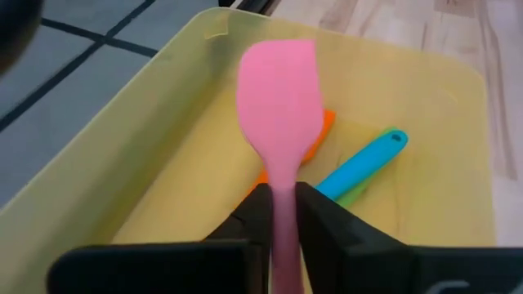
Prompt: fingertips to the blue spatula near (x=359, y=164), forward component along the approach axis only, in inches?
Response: Roughly 2.0 in.

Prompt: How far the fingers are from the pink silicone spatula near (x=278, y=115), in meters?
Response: Roughly 0.034 m.

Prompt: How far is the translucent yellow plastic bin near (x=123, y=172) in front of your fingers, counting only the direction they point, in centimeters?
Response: Roughly 5.2 cm.

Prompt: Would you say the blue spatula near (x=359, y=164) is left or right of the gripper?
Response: Right.

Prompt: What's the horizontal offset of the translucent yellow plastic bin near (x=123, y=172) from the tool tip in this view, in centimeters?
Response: 9.7 cm to the left.

